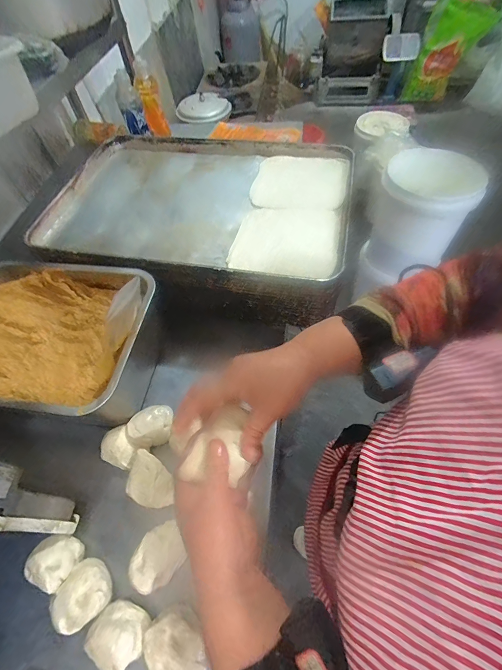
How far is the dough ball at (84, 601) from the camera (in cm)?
43.5
